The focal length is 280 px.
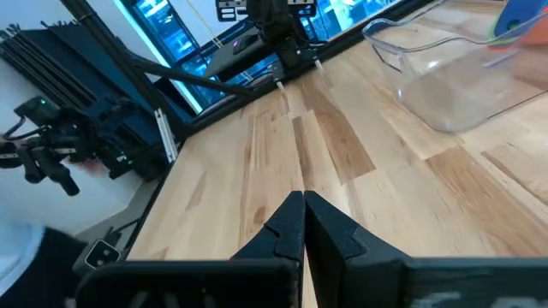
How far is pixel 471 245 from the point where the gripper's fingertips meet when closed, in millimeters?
168

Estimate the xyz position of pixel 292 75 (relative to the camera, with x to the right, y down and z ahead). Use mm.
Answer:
(33, -200, 700)

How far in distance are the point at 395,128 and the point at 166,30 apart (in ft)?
11.257

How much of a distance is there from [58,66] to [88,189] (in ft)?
4.329

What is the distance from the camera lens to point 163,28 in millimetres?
3143

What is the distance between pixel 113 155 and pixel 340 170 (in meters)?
0.774

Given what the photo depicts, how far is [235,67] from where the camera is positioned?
1.041 metres

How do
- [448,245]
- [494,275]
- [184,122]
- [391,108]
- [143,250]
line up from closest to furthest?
[494,275] → [448,245] → [391,108] → [143,250] → [184,122]

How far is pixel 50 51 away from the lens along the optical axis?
239.4cm

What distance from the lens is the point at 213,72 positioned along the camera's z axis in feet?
3.538

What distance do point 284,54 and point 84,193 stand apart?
10.719ft

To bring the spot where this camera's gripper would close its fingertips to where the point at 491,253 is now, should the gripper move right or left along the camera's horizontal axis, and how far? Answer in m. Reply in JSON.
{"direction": "right", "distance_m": 0.138}

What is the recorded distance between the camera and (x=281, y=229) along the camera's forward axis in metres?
0.072

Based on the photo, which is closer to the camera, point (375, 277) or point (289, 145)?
point (375, 277)

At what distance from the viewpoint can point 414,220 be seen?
241 millimetres

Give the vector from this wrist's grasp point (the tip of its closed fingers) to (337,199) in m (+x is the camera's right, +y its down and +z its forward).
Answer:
(0.054, 0.031, 0.198)

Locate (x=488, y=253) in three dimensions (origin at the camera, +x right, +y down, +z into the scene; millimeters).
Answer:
(147, 69, 193)

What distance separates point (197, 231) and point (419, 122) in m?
0.333

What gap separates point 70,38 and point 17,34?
0.414 m

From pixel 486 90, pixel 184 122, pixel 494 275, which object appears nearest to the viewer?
pixel 494 275

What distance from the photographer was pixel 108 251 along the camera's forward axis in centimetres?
42.2

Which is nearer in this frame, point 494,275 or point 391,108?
point 494,275

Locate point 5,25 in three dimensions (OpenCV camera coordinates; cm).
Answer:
(-225.9, -106.8, 227.6)

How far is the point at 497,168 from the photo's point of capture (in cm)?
23.8

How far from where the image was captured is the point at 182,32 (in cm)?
311.4

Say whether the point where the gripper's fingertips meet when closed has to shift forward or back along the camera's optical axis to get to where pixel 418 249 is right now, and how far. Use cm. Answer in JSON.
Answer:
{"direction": "forward", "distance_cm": 11.1}

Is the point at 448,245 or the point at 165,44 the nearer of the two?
the point at 448,245
